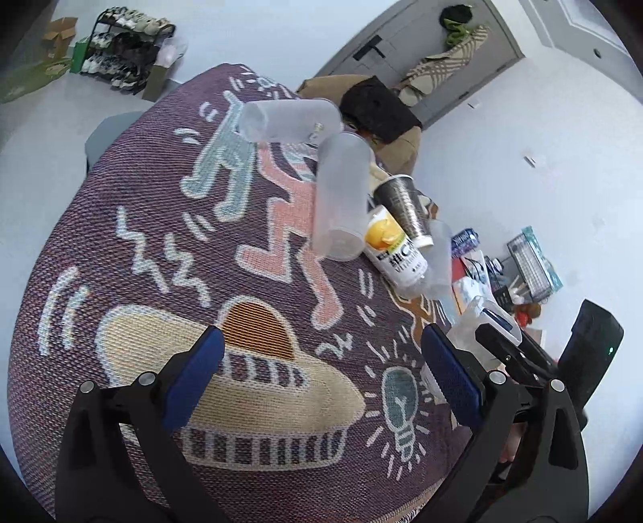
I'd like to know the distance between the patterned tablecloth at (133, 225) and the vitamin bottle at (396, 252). 28.9 cm
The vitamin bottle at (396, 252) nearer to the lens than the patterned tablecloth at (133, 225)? no
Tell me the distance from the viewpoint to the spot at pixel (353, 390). 21.8 cm
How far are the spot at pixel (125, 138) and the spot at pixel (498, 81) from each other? 216.8 cm
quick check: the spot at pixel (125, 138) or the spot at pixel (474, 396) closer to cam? the spot at pixel (474, 396)
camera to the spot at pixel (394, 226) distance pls 31.2 cm
